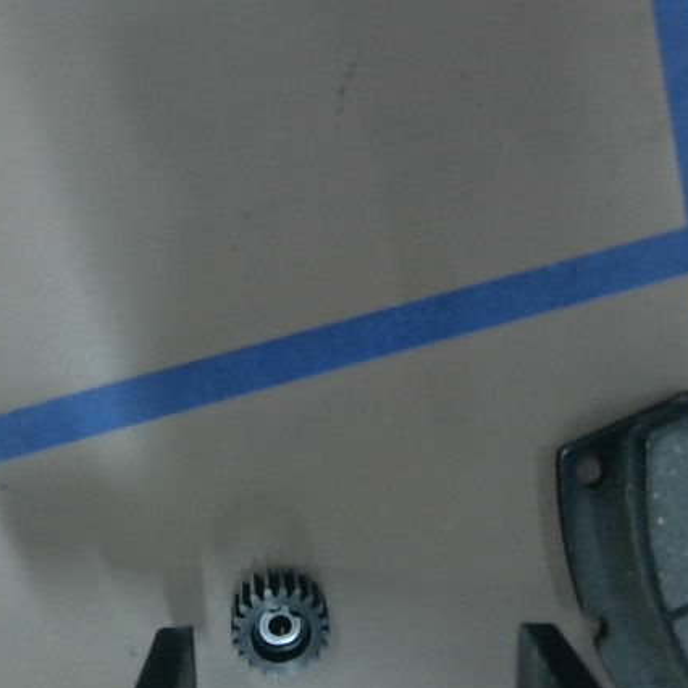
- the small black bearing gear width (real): 2.1 centimeters
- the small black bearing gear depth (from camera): 16.5 centimeters
